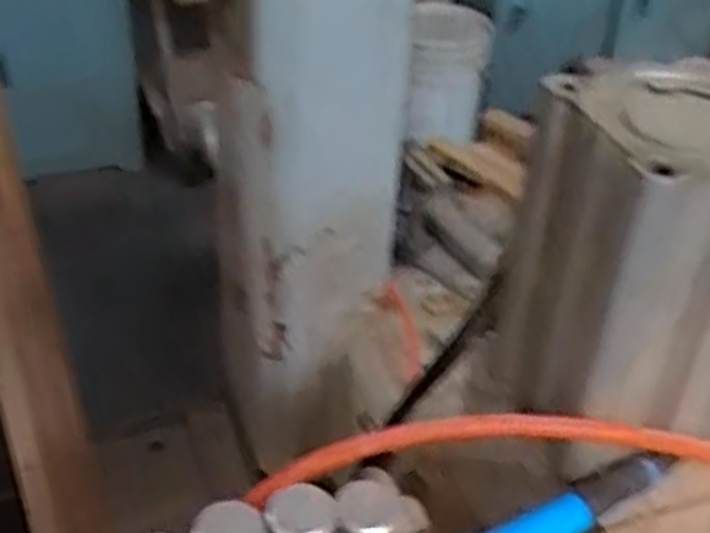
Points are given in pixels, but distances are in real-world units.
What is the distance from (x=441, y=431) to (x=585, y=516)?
5.5 centimetres

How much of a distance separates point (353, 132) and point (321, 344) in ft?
0.92

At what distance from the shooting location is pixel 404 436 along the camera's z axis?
294 mm

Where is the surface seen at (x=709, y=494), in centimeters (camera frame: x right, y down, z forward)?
(12.0, 7.7, 31.5)

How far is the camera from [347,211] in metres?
0.87

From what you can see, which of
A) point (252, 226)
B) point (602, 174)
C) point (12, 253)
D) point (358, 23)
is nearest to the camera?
point (602, 174)

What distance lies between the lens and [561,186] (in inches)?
11.42

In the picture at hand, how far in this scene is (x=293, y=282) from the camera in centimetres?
93.0

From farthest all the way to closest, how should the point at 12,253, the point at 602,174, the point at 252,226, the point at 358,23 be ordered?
the point at 252,226, the point at 358,23, the point at 12,253, the point at 602,174

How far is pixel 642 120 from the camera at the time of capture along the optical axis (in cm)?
27.8

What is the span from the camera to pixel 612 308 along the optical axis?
27.2 centimetres

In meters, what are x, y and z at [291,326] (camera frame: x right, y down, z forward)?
(-0.067, 0.064, 0.979)

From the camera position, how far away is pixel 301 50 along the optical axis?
0.70m

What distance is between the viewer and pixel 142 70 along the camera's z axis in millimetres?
2810

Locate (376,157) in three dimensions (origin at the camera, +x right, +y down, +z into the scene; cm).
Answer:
(1.9, -9.9, 83.3)

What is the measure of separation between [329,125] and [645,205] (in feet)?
1.84

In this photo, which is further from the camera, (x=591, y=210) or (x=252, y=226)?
(x=252, y=226)

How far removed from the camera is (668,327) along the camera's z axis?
0.28 m

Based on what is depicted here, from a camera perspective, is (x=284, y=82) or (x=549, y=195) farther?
(x=284, y=82)

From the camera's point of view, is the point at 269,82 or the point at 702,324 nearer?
the point at 702,324

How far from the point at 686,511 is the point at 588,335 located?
75 mm

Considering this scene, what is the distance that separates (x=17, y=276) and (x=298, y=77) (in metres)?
0.26

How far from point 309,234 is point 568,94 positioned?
0.62m
